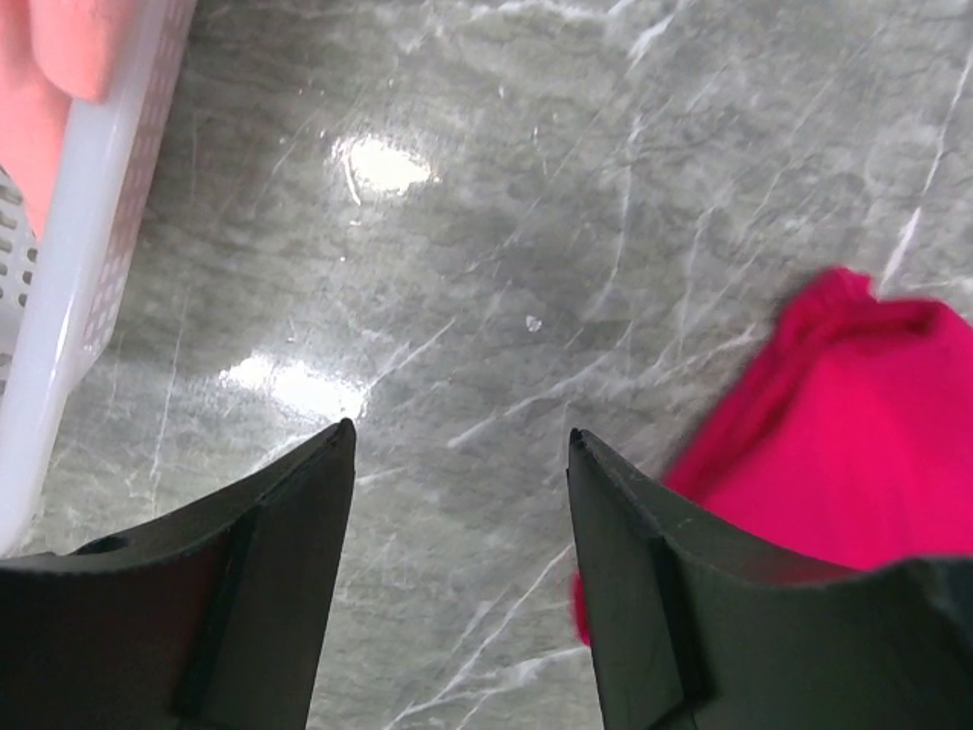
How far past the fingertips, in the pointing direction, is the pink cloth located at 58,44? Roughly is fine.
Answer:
About 4 cm
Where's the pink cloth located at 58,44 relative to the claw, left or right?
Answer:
Left
